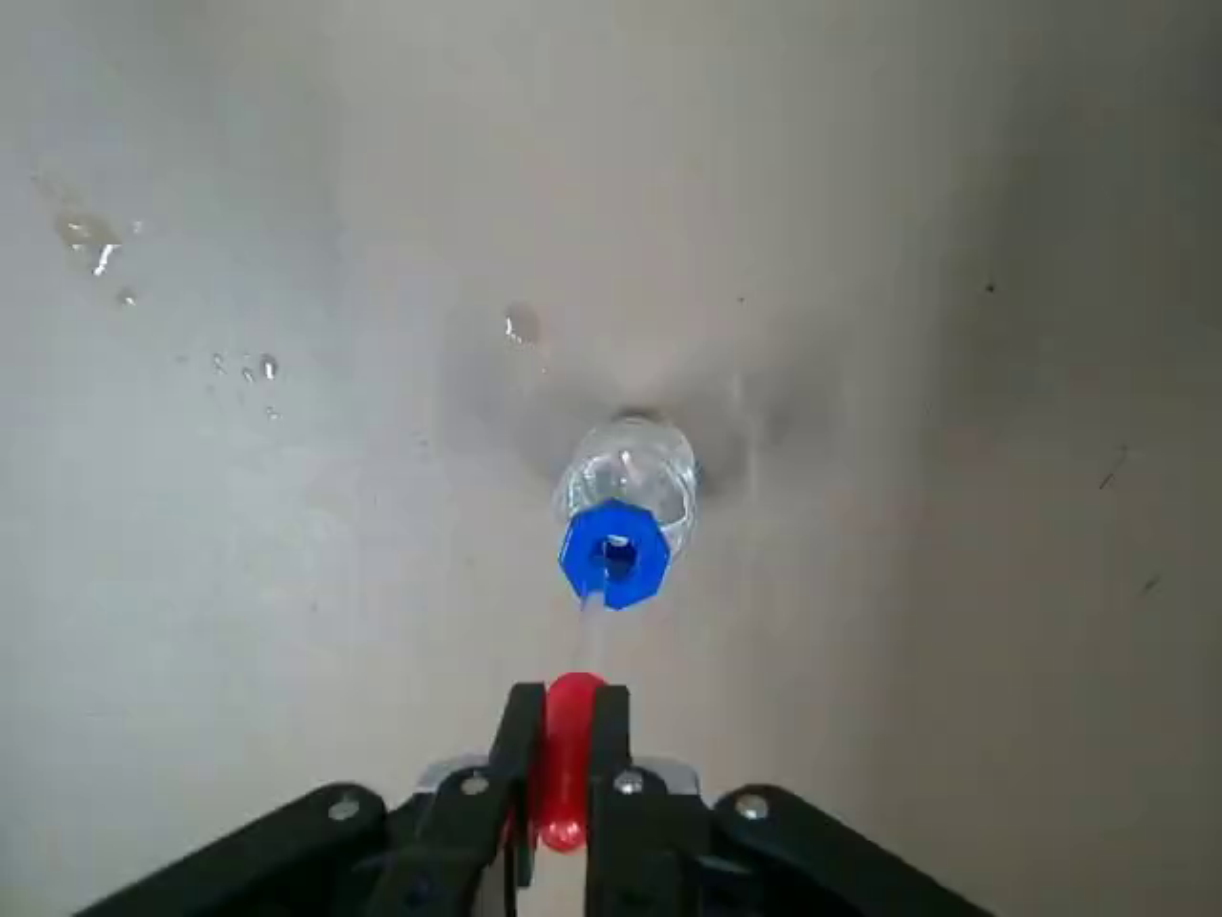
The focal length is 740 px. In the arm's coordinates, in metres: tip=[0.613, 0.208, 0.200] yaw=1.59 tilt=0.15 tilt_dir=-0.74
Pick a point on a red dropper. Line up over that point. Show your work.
Red dropper: at (568, 734)
Going straight down, the gripper lands at: (618, 562)
Offset right in the image: about 0.000 m
Offset up in the image: about 0.004 m
Image right, in the arm's axes = (cos(yaw), sin(yaw)) = (cos(1.59), sin(1.59)) = (-0.019, 1.000)
Image up, in the arm's axes = (-sin(yaw), cos(yaw)) = (-1.000, -0.019)
Move = offset right * image right + offset up * image up = 0.000 * (-0.019, 1.000) + 0.004 * (-1.000, -0.019) = (-0.004, 0.000) m
New position = tip + move = (0.613, 0.208) + (-0.004, 0.000) = (0.609, 0.208) m
Distance to move = sqrt((-0.004)^2 + 0.000^2) = 0.004 m
Lined up already (within 0.02 m)? 0.004 < 0.02, so yes
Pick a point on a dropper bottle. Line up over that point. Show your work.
Dropper bottle: at (625, 501)
Going straight down, the gripper lands at: (618, 562)
Offset right in the image: about 0.001 m
Offset up in the image: about 0.019 m
Image right, in the arm's axes = (cos(yaw), sin(yaw)) = (cos(1.59), sin(1.59)) = (-0.019, 1.000)
Image up, in the arm's axes = (-sin(yaw), cos(yaw)) = (-1.000, -0.019)
Move = offset right * image right + offset up * image up = 0.001 * (-0.019, 1.000) + 0.019 * (-1.000, -0.019) = (-0.019, 0.001) m
New position = tip + move = (0.613, 0.208) + (-0.019, 0.001) = (0.594, 0.209) m
Distance to move = sqrt((-0.019)^2 + 0.001^2) = 0.019 m
Lined up already (within 0.02 m)? 0.019 < 0.02, so yes
